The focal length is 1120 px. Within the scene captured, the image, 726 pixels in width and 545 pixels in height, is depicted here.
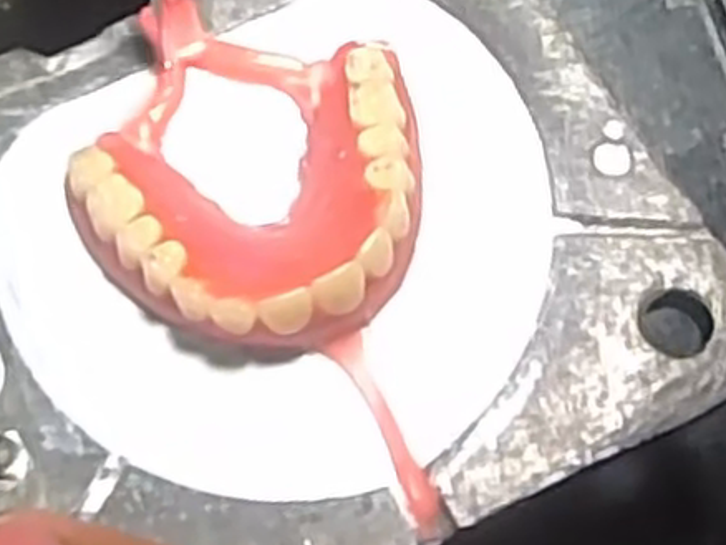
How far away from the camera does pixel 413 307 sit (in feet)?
0.621

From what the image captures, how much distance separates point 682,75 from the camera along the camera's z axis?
25.3 centimetres

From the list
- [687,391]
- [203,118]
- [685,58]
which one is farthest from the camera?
[685,58]

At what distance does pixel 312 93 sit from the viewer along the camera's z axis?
0.205 m

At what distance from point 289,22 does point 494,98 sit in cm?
4.2

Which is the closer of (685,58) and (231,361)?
(231,361)

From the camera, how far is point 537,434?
7.08 inches

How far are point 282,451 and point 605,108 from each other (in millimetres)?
82

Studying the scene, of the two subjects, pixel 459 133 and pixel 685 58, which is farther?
pixel 685 58

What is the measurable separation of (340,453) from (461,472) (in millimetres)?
19

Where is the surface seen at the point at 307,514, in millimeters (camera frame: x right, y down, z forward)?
(-9, 37, 178)

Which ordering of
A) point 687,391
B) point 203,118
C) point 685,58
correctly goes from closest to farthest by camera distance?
point 687,391
point 203,118
point 685,58

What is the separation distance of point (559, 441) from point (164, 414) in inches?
2.48

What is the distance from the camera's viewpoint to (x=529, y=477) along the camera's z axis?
178 millimetres

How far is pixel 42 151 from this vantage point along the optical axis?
0.201 meters

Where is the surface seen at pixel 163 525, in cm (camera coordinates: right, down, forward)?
(-3.1, 3.9, 17.6)

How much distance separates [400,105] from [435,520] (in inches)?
2.73

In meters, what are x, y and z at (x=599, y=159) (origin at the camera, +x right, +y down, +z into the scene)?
(0.041, -0.020, 0.196)

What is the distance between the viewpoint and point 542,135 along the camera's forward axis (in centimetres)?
19.8

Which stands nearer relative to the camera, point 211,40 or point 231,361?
point 231,361

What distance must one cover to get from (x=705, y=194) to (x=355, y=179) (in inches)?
3.81

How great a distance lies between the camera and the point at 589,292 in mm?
188

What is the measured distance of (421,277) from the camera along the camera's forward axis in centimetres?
19.2
